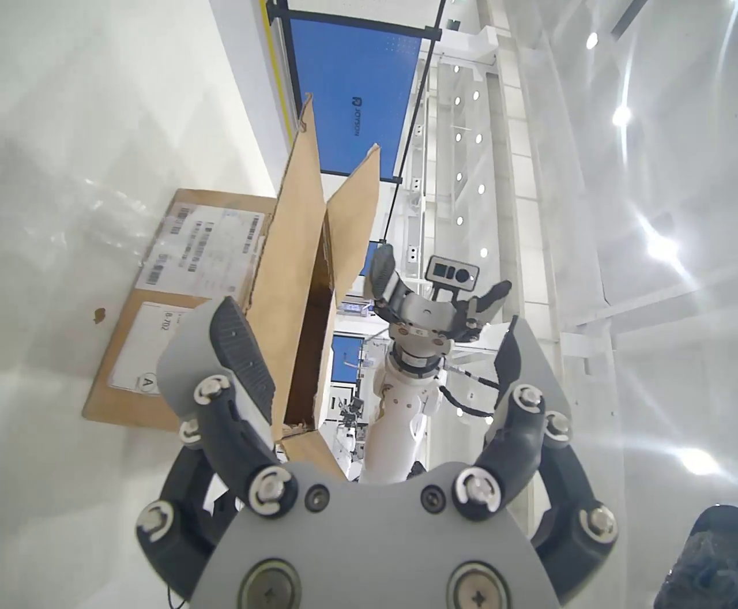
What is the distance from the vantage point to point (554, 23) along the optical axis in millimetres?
4921

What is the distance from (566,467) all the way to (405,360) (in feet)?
0.849

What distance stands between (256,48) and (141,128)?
2.092 metres

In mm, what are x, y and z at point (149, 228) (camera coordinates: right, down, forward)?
(-221, -74, 256)

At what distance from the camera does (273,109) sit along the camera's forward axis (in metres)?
2.040

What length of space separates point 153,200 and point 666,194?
547.1cm

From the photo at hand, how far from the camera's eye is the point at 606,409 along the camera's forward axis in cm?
415.9

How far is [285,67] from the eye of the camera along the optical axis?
207.6 cm

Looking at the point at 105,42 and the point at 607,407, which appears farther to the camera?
the point at 607,407

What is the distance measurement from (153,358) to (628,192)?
578.0 centimetres

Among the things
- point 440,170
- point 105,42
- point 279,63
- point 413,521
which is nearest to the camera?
point 413,521

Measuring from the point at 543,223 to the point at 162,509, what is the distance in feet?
21.524

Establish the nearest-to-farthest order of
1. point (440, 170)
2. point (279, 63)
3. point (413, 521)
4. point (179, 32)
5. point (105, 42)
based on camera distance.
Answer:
point (413, 521), point (105, 42), point (179, 32), point (279, 63), point (440, 170)

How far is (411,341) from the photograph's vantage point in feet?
0.996

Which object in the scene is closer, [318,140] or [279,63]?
[279,63]

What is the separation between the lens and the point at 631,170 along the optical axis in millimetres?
3924

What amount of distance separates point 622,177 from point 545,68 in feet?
10.362

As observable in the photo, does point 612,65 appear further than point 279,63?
Yes

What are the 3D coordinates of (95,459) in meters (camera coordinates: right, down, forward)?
(-0.241, 0.133, 0.217)

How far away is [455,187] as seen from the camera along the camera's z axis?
7.088 metres

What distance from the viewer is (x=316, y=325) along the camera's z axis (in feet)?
1.458

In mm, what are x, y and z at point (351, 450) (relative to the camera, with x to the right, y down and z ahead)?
(-155, 885, 1653)

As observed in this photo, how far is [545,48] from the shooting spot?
5.210 metres
